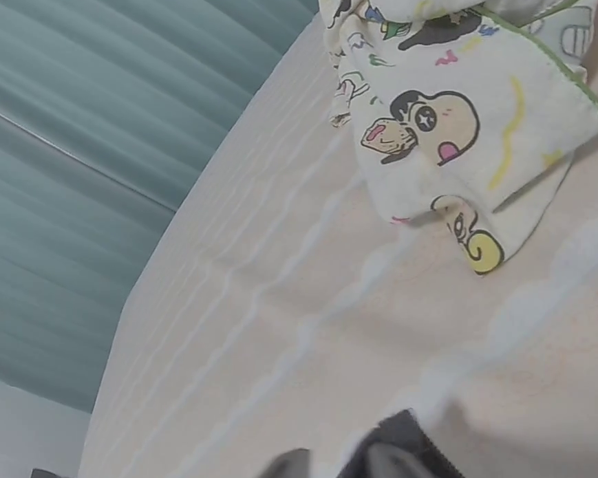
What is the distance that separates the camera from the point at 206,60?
131.4 centimetres

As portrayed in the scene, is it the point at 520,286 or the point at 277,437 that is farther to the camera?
the point at 277,437

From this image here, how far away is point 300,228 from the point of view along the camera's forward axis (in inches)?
10.69

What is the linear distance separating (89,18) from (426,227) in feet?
5.090

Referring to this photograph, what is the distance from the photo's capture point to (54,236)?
154.8 cm

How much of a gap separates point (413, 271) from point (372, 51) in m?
0.123

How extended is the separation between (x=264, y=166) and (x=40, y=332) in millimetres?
2084

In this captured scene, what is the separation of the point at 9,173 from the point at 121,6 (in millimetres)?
867

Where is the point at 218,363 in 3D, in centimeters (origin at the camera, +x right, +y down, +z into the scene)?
(-6.6, 10.0, 27.7)

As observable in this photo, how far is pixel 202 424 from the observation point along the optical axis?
25.0 cm

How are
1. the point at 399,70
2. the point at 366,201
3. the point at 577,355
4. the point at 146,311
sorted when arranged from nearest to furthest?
the point at 577,355 → the point at 399,70 → the point at 366,201 → the point at 146,311

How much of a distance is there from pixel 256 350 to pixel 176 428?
13.3 centimetres

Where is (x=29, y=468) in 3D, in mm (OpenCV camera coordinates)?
(-1628, 1302, 1574)

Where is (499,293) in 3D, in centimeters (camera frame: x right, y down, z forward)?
(7.0, 1.8, 11.2)

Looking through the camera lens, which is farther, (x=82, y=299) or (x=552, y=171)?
(x=82, y=299)

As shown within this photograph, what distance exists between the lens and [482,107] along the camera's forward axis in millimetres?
117

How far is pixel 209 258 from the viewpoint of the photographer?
1.491ft

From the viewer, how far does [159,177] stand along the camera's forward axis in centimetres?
150.5

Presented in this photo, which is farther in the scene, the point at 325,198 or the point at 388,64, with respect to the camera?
the point at 325,198

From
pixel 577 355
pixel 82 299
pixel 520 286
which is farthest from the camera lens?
pixel 82 299

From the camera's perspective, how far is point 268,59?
1.348 m

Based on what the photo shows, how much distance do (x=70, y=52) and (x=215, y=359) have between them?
1478 mm

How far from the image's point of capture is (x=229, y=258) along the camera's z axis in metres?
0.380
